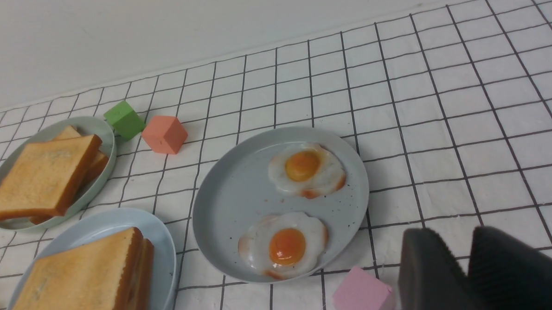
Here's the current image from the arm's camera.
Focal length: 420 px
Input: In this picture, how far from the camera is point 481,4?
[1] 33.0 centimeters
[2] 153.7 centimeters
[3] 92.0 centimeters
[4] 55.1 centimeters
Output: [4]
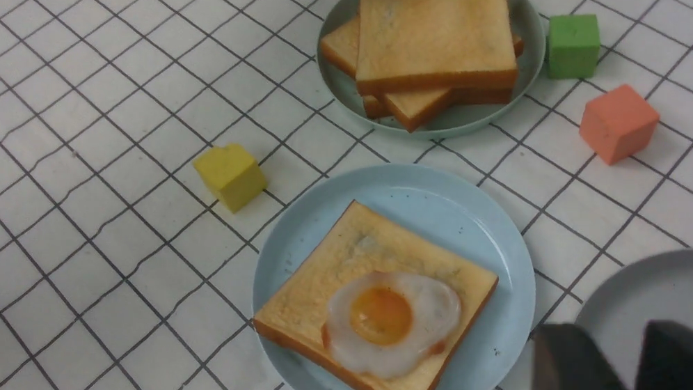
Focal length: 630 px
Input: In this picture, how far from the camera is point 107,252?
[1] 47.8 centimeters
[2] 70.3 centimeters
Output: [1]
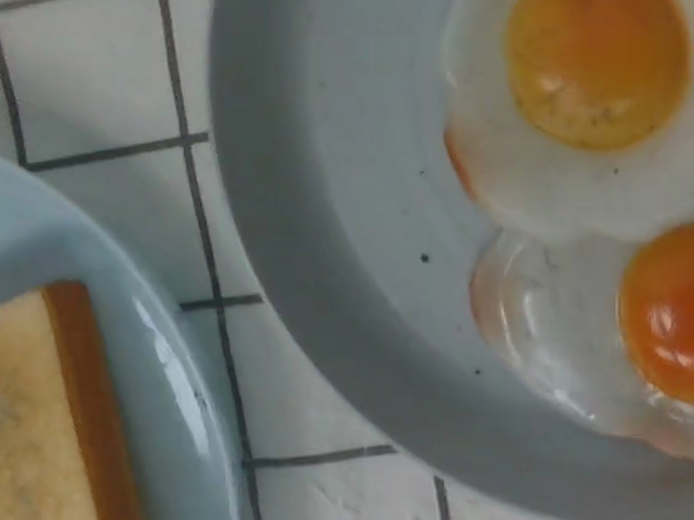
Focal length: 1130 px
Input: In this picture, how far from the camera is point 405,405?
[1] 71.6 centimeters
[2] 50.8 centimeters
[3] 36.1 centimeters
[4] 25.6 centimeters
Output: [4]
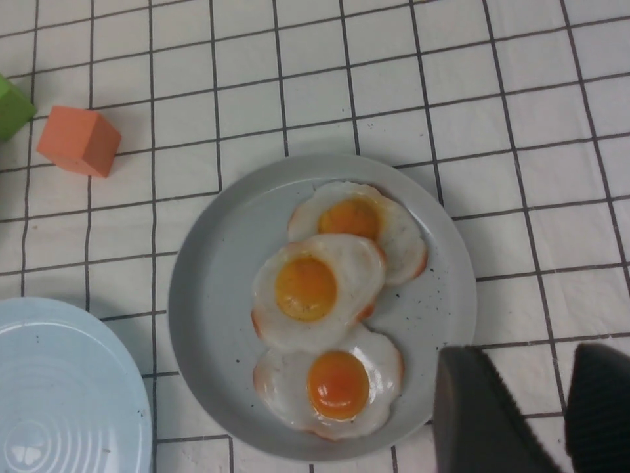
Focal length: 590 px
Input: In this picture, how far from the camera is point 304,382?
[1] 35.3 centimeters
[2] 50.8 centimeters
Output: [1]
